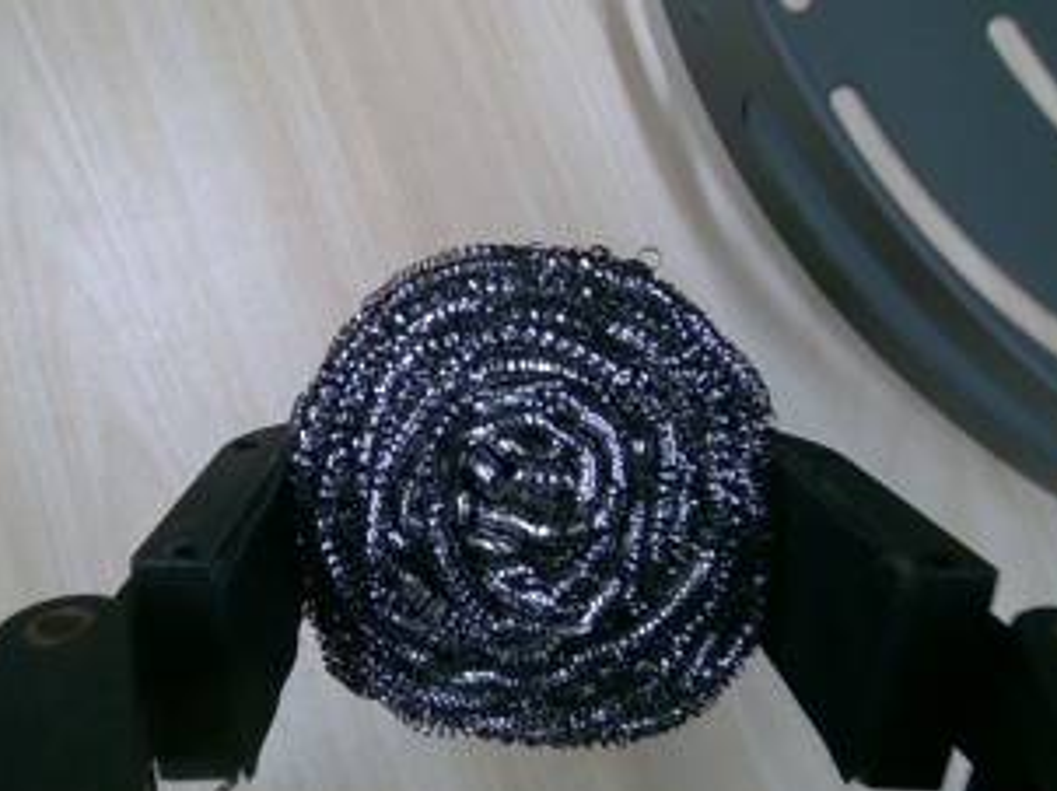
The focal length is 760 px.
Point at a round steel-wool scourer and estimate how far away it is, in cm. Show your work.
Location: (533, 418)
Edge pixels: (521, 739), (539, 250)
Apparent span = sqrt((539 - 521)^2 + (739 - 250)^2) = 489 px
Physical span ≈ 4.6 cm
Depth = focal length * physical span / apparent span = 760 * 4.6 / 489 = 7.1 cm
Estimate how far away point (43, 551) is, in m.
0.191
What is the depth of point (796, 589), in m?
0.076
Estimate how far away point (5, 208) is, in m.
0.193
